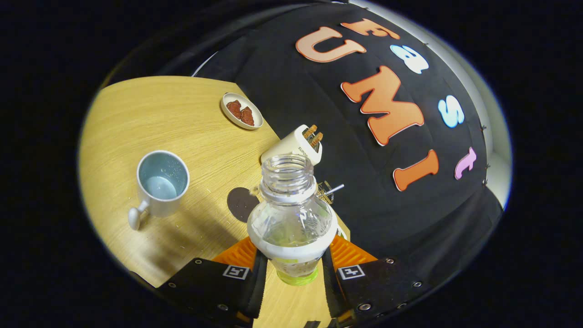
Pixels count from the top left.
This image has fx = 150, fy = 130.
depth at pixel (178, 192): 20.5 cm
pixel (385, 213) depth value: 70.5 cm
viewer distance to pixel (389, 104): 49.8 cm
deeper of pixel (227, 65) and pixel (360, 79): pixel (227, 65)
